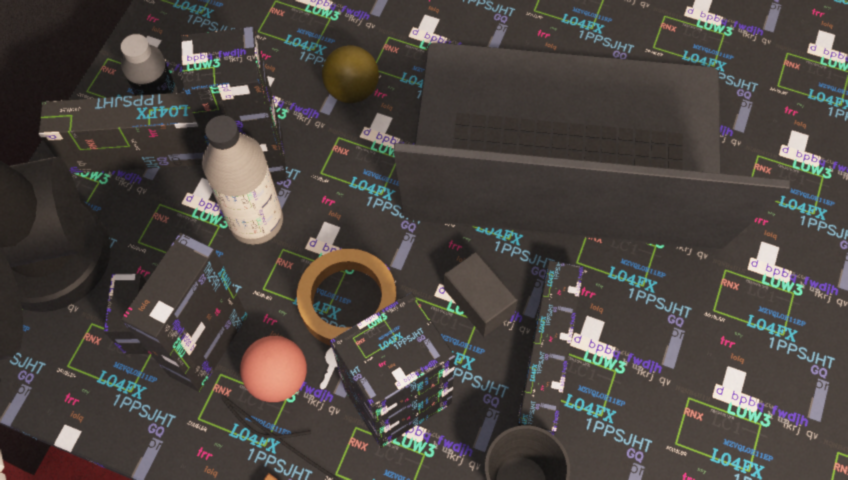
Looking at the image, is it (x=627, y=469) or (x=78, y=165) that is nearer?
(x=627, y=469)

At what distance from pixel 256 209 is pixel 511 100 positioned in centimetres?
33.5

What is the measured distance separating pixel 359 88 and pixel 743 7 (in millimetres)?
500

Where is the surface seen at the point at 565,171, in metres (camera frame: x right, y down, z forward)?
(0.128, -0.062, 0.868)

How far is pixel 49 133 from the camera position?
40.51 inches

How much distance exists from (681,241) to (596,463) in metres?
0.26

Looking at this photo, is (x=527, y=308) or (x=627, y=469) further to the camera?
(x=527, y=308)

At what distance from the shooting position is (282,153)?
1092mm

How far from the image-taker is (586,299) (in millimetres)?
1041

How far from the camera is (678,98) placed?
44.64 inches

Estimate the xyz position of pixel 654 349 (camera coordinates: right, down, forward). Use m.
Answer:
(0.244, 0.116, 1.017)

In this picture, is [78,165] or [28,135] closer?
[78,165]

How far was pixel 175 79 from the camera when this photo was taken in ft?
3.82

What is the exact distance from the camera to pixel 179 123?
1.03 meters

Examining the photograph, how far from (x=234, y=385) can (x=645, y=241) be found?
471 mm

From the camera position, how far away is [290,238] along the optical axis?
1.07m

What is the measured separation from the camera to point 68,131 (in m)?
1.03
